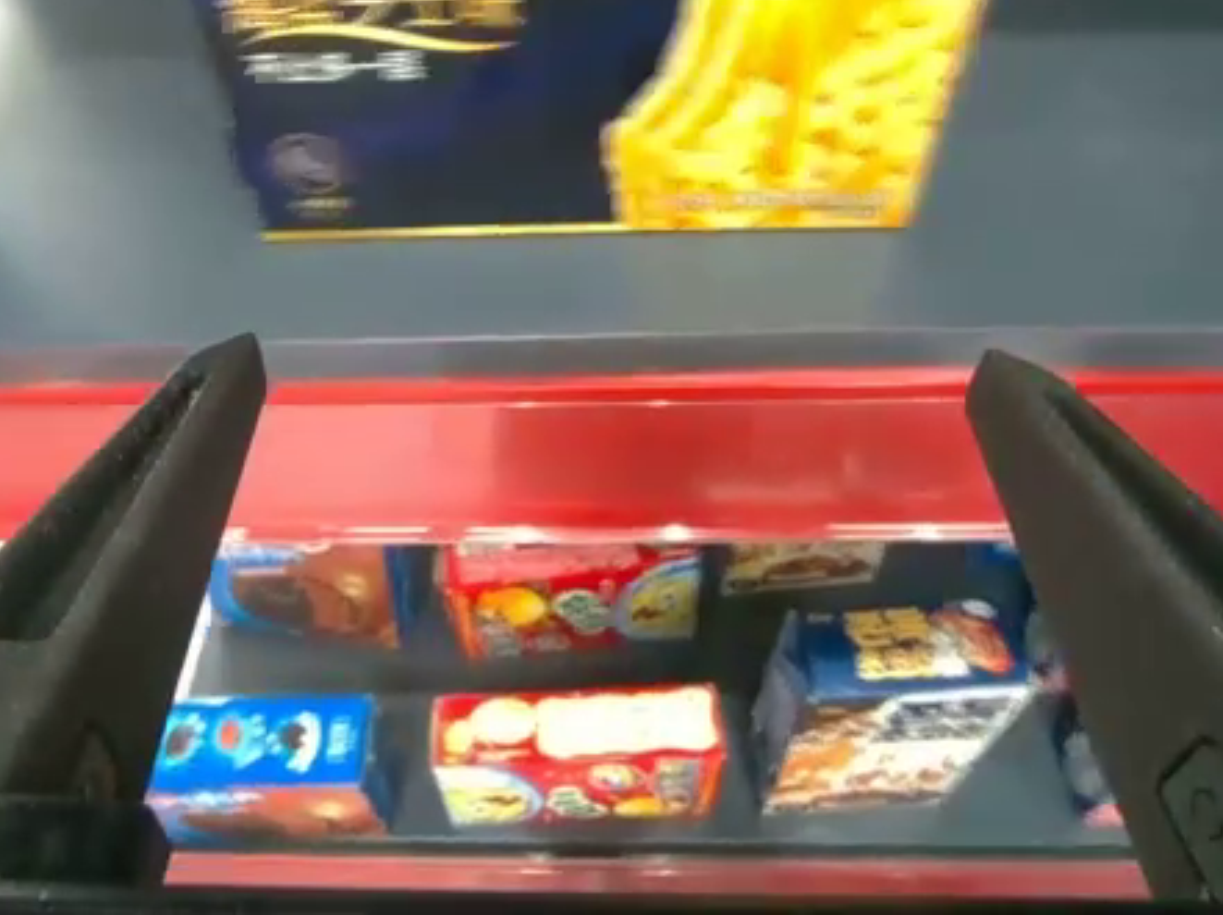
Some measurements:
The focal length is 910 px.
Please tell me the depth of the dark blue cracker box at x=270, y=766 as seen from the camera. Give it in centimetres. 45.7 cm.
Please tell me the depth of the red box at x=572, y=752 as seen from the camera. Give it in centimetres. 45.5 cm.
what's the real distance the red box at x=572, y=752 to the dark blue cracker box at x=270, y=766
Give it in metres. 0.153 m.
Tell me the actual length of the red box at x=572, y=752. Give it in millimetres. 149 mm.
